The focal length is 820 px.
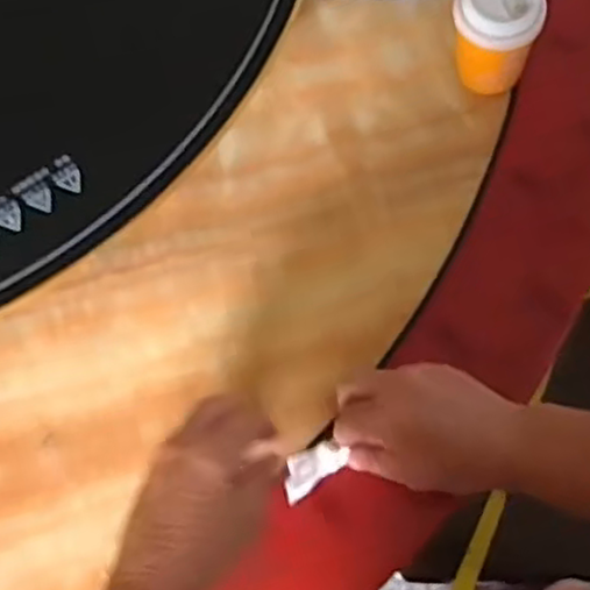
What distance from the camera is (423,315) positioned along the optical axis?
0.532m

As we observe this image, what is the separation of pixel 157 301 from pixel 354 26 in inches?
10.04

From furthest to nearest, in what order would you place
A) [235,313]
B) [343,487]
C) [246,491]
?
[235,313] → [343,487] → [246,491]

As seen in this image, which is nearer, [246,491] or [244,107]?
[246,491]

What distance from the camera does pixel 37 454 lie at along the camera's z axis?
0.527 meters

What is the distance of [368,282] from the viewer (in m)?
0.540

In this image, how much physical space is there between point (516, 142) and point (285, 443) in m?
0.265

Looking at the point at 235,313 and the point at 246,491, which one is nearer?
the point at 246,491

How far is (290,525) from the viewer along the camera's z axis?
49.0 cm

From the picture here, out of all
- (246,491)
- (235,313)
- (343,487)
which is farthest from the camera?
(235,313)

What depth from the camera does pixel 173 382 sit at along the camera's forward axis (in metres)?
0.534

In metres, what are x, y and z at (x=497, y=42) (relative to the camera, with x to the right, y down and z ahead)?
(0.134, -0.165, 0.524)

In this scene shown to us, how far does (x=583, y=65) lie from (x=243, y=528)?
40.3cm

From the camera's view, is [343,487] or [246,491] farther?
[343,487]

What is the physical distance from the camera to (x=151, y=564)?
395mm

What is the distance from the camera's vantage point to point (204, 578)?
40.2cm

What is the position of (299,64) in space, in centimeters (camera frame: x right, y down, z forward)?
(0.6, -16.9, 60.5)

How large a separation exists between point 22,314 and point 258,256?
0.161 meters

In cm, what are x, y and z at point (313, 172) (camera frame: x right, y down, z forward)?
(1.5, -8.6, 57.5)

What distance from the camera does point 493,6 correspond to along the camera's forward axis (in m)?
0.521

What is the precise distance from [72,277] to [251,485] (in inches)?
8.46

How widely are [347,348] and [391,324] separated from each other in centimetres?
3.3

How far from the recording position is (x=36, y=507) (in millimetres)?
516
